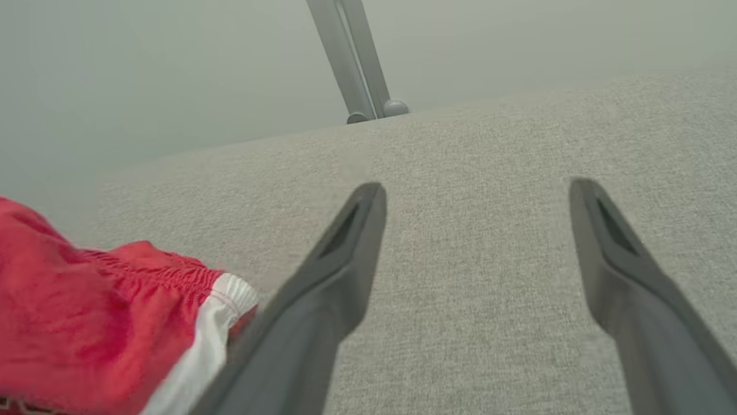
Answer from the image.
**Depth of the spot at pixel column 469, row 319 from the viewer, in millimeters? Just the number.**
214

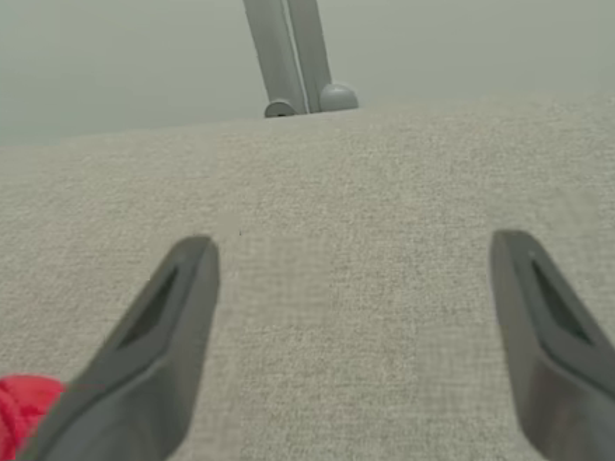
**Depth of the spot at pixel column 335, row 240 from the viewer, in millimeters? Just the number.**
291

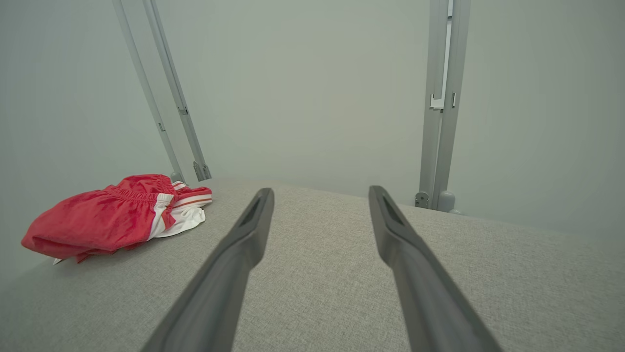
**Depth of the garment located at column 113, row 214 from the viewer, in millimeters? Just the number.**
361

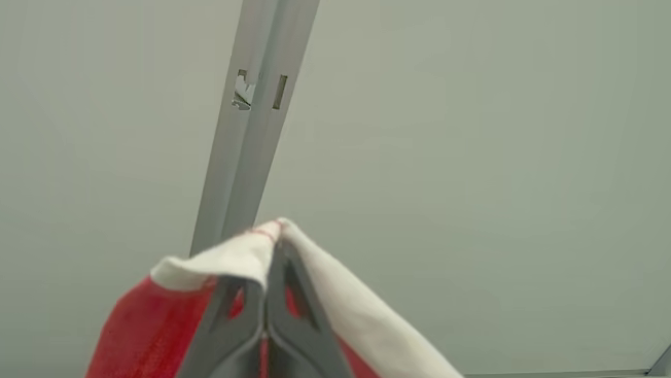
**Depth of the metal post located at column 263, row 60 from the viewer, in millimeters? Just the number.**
471

